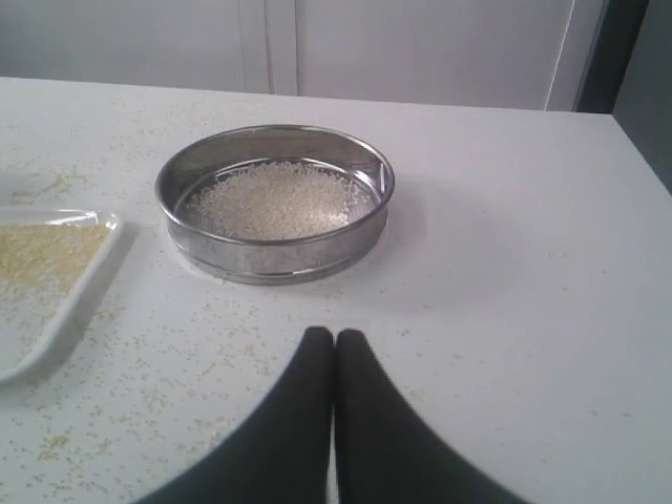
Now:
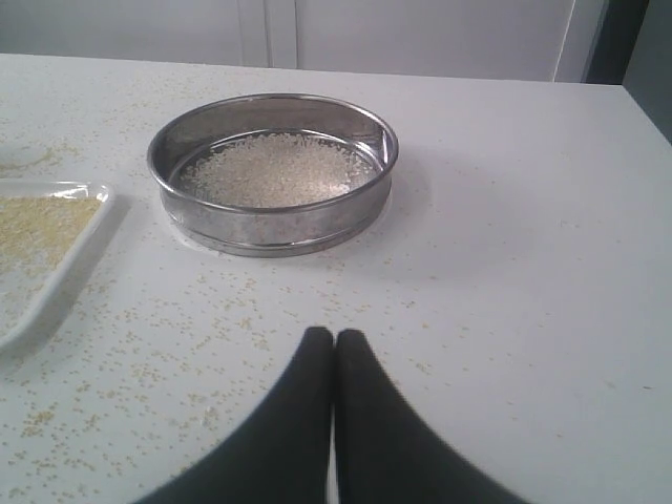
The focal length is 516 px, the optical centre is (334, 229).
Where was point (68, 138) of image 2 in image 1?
[77, 164]
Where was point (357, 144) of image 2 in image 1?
[355, 173]
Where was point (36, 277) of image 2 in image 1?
[49, 304]
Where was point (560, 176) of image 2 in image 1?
[548, 207]
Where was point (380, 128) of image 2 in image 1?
[377, 160]
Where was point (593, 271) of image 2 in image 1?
[578, 301]
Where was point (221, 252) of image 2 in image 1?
[224, 280]
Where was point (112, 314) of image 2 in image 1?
[122, 341]
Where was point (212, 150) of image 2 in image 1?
[216, 178]
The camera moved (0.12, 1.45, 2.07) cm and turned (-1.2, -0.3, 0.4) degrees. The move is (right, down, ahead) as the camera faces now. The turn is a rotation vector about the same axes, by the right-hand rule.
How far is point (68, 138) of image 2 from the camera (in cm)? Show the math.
In image 1: (77, 164)
Lens distortion: small
With the camera's turn undone = (77, 164) rotated by (1.2, 0.3, -0.4) degrees = (79, 155)
Shift in y = 155 − 138 = 17 px
Pixels from centre = 155 − 229 = -74 px
Depth = (focal length × move down − pixels from centre × move ahead) / shift = (516 × 1.45 − (-74) × 2.07) / 17 = (748.2 − (-153.18)) / 17 = 901.38 / 17 = 53.0 cm
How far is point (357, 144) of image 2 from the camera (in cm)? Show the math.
In image 1: (355, 173)
Lens distortion: small
With the camera's turn undone = (355, 173) rotated by (1.2, 0.3, -0.4) degrees = (357, 162)
Shift in y = 162 − 144 = 18 px
Pixels from centre = 162 − 229 = -67 px
Depth = (focal length × move down − pixels from centre × move ahead) / shift = (516 × 1.45 − (-67) × 2.07) / 18 = (748.2 − (-138.69)) / 18 = 886.89 / 18 = 49.3 cm
